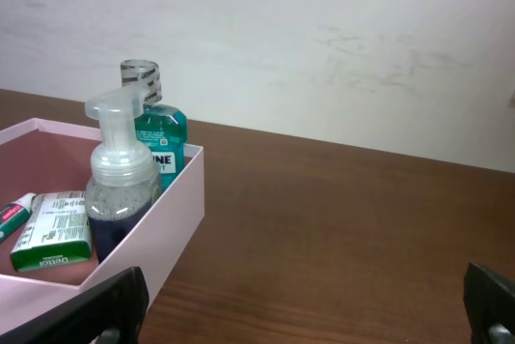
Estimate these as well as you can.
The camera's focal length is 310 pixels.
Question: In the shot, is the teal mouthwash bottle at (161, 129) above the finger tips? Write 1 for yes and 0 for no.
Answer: 1

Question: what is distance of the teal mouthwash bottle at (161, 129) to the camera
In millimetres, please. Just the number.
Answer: 291

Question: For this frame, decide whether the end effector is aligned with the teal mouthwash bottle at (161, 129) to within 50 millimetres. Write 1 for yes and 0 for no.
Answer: 0

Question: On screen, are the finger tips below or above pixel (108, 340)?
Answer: above

